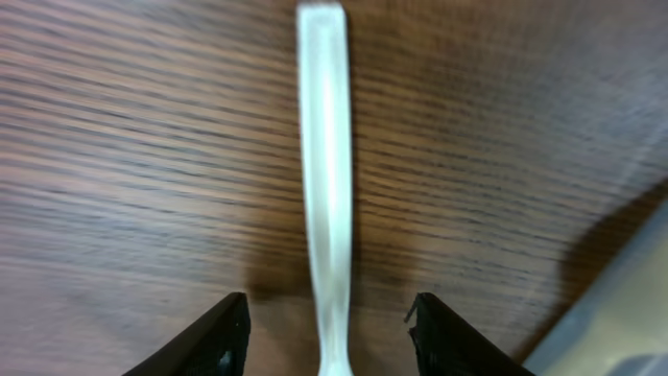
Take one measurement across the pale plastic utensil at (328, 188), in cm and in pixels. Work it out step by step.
Physical size ≈ 1.2 cm
Edge pixels: (304, 190), (351, 188)
Size in the image = √((351 - 304)² + (190 - 188)²) = 47 px
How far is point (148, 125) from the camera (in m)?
0.078
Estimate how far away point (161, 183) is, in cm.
8.5
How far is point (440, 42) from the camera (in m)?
0.072
